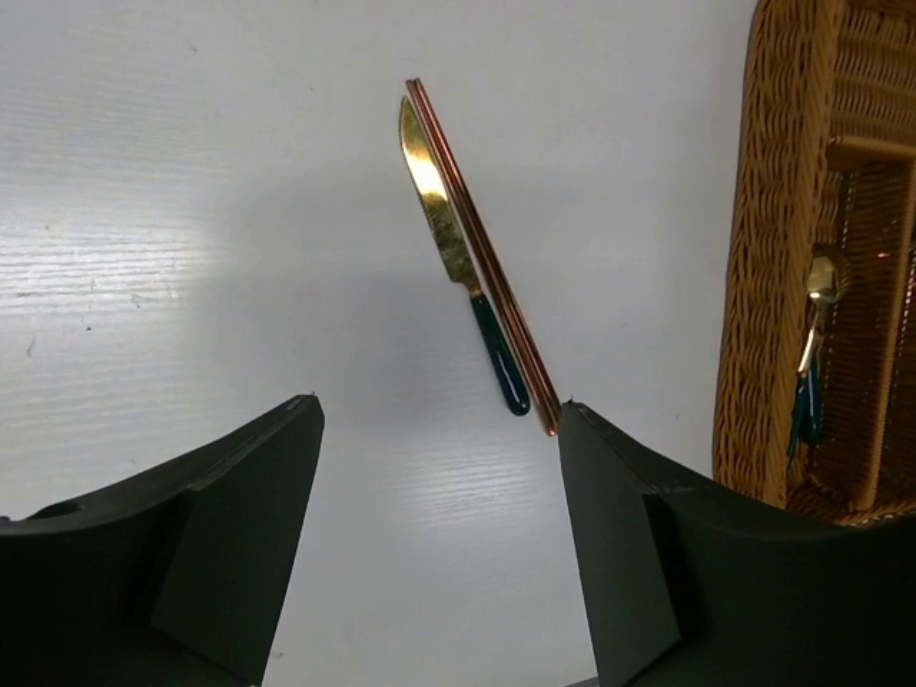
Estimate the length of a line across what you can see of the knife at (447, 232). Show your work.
Physical size ≈ 18.8 cm
Edge pixels: (401, 116), (520, 415)
Apparent size = √((520 - 401)² + (415 - 116)²) = 322 px
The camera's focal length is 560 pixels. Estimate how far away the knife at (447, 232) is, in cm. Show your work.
Depth = focal length · physical size / apparent size = 560 · 18.8 / 322 = 32.7 cm
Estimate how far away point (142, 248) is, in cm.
27.0
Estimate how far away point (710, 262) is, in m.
0.399
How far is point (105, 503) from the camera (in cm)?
7.8
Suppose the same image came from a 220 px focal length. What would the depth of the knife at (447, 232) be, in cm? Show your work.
Depth = focal length · physical size / apparent size = 220 · 18.8 / 322 = 12.8 cm
